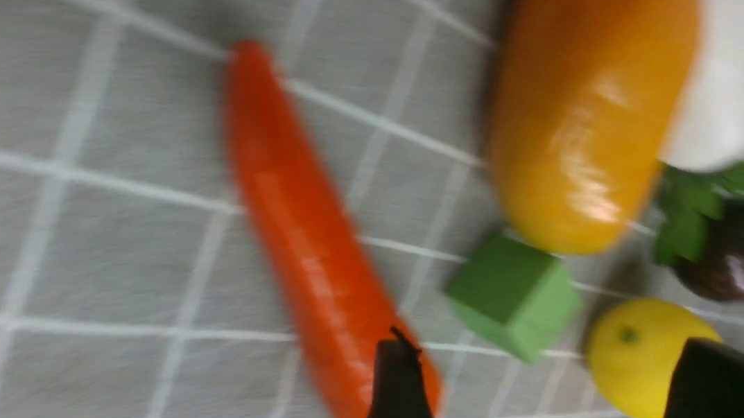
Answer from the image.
width of the small green cube in scene (inches): 1.8
closer to viewer the small green cube vs the long glossy orange carrot: long glossy orange carrot
real distance the yellow lemon @ (636, 357) to the long glossy orange carrot @ (314, 248) (inches): 8.8
